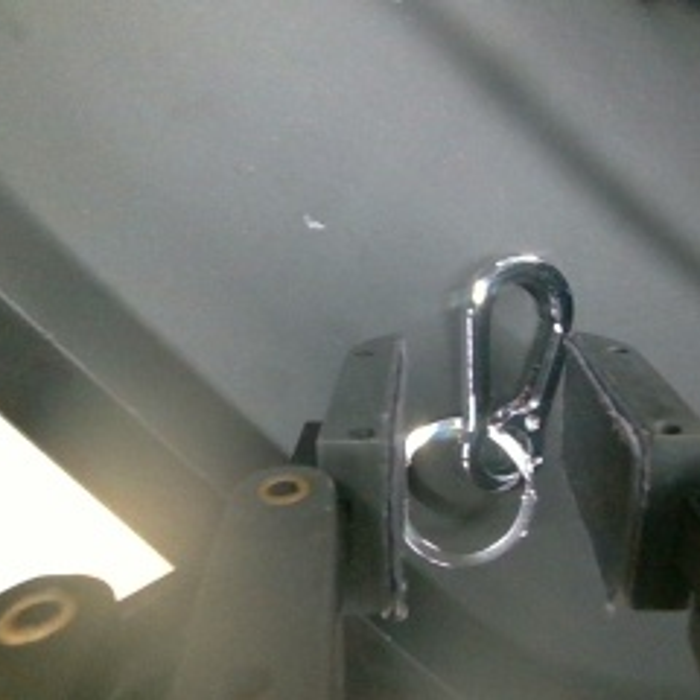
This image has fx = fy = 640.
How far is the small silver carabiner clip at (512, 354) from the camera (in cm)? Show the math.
Real size ~ 5.0 cm
Edges: (494, 487), (527, 256)
Size in the image = sqrt((527 - 494)**2 + (487 - 256)**2) = 233 px
Distance from the camera = focal length * real size / size in the image = 640 * 5.0 / 233 = 13.7 cm
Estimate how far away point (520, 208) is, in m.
0.13
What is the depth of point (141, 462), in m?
0.13
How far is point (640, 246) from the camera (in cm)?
13.3
